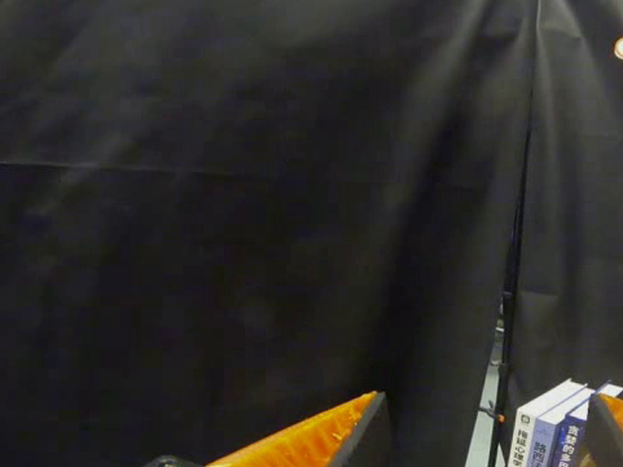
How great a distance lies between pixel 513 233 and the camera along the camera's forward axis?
751 millimetres

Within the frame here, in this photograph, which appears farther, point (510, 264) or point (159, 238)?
point (510, 264)

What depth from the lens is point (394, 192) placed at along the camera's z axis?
0.588m

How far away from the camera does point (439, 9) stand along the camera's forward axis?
576 millimetres

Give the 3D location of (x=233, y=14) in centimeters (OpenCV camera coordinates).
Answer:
(-12.1, -28.1, 43.2)

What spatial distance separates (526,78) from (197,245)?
0.679 meters

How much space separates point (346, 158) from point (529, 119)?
1.395 feet

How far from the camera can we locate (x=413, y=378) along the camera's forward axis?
697 millimetres

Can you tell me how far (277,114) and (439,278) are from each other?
0.413 meters

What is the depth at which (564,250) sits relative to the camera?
68.7 centimetres

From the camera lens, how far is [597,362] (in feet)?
2.113

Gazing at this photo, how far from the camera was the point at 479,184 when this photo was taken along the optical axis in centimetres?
67.9

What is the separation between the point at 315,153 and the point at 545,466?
0.635 m

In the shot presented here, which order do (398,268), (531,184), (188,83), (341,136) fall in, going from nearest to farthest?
(188,83), (341,136), (398,268), (531,184)

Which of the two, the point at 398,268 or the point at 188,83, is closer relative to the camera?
the point at 188,83

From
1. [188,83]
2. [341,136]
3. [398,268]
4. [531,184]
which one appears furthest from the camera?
[531,184]

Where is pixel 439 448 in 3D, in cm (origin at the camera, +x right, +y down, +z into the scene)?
(22.4, 52.6, 75.4)

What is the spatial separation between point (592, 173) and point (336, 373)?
61.2cm

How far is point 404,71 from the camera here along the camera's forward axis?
22.20 inches

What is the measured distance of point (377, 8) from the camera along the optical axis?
519mm

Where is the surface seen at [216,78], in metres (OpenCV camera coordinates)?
(-0.124, -0.192, 0.444)

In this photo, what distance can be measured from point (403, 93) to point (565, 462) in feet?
2.285

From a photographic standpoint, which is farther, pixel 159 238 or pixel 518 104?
pixel 518 104
